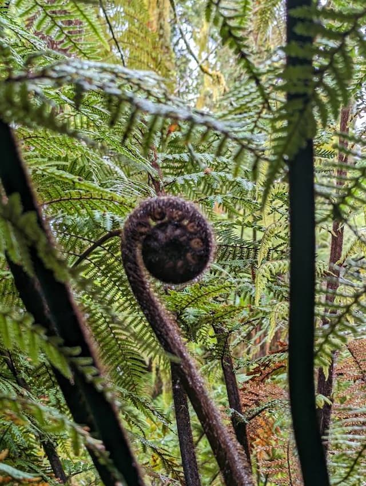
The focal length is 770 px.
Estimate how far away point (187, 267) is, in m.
0.741
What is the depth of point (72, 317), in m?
0.654
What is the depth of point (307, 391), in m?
0.661
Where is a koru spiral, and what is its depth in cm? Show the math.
Pixel: (170, 238)
Edges: (138, 206), (202, 270)
Size in pixels = sqrt((202 - 138)^2 + (270 - 206)^2) = 91 px
Physical size: about 8.8 cm
Distance from the camera = focal length * physical size / size in pixels = 770 * 8.8 / 91 = 74.5 cm
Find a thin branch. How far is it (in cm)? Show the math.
Pixel: (233, 393)
Edges: (218, 326), (249, 463)
Size in pixels = sqrt((249 - 218)^2 + (463 - 326)^2) = 140 px
Physical size: about 21.4 cm
Distance from the camera = focal length * physical size / size in pixels = 770 * 21.4 / 140 = 117.7 cm
